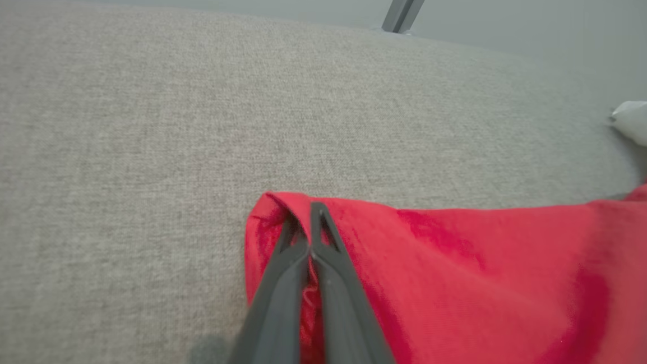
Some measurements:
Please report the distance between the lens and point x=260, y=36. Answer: approx. 0.187 m
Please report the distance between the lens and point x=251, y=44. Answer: approx. 0.176 m
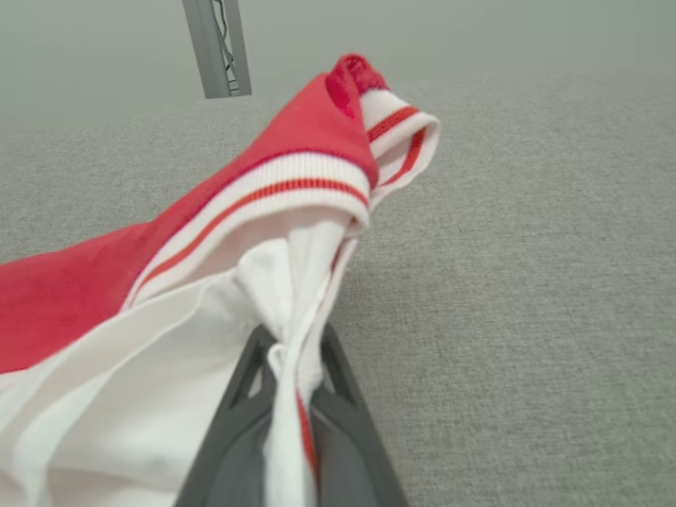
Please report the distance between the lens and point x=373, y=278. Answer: approx. 0.200 m
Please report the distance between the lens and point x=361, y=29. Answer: approx. 0.635 m
